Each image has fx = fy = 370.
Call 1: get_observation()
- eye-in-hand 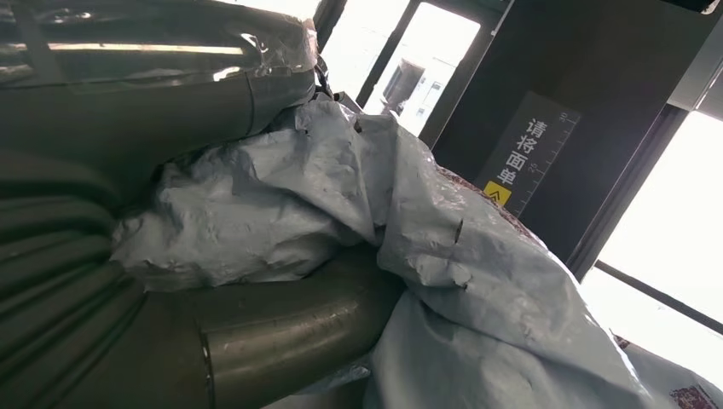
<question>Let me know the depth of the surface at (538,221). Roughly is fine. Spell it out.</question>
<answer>Thirty-three centimetres</answer>
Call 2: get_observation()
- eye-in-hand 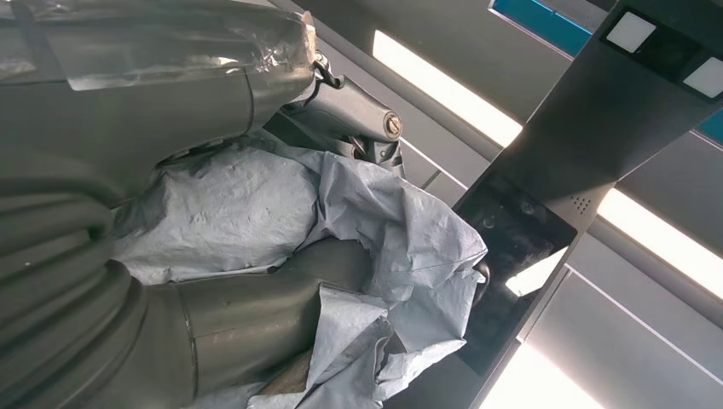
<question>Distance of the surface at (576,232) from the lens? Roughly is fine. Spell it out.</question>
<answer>Forty-six centimetres</answer>
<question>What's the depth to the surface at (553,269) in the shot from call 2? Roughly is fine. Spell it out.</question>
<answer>Forty-five centimetres</answer>
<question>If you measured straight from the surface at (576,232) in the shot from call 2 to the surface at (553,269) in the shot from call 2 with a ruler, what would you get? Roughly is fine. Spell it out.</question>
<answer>Six centimetres</answer>
